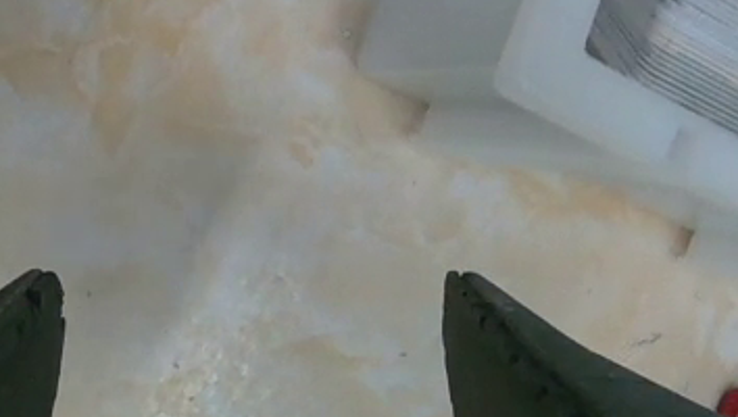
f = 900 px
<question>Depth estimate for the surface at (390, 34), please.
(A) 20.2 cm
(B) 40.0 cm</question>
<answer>(A)</answer>
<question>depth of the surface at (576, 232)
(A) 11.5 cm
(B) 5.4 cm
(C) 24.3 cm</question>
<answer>(C)</answer>
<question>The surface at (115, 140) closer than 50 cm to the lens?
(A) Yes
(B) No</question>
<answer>(A)</answer>
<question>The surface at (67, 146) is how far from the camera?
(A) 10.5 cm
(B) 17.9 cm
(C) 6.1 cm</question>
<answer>(B)</answer>
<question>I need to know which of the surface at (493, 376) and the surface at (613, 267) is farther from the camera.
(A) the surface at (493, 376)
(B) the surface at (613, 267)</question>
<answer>(B)</answer>
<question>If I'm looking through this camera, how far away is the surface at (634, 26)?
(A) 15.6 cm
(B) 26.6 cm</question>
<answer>(A)</answer>
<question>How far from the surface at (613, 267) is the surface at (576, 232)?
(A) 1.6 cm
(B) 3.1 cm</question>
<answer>(A)</answer>
